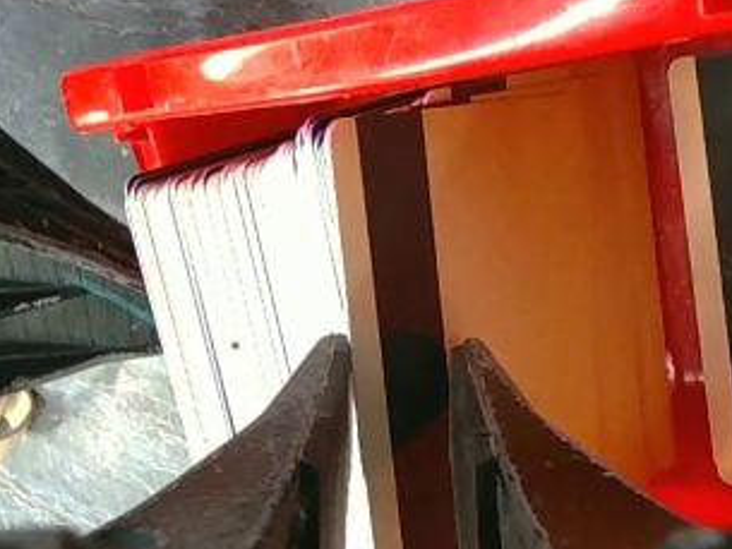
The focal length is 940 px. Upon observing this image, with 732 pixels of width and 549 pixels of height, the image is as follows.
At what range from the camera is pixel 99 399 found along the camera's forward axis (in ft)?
1.01

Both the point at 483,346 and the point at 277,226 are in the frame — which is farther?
the point at 277,226

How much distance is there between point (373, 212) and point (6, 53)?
0.626ft

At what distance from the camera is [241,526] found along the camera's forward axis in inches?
3.10

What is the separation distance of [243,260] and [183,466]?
0.452ft

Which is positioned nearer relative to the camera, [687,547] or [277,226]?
[687,547]

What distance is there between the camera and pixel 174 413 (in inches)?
11.40

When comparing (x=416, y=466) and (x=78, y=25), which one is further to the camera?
(x=78, y=25)

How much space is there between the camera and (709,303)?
0.615ft

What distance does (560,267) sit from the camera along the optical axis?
6.51 inches

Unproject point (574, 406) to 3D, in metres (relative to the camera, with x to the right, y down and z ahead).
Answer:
(0.038, 0.024, 0.171)

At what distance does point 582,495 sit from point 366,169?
5.9cm

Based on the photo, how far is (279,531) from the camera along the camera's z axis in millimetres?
80

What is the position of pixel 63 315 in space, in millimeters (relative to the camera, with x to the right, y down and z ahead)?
(-70, 9, 221)

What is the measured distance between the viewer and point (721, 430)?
195 mm

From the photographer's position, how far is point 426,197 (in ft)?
0.45

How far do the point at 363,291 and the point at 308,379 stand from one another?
1.6cm
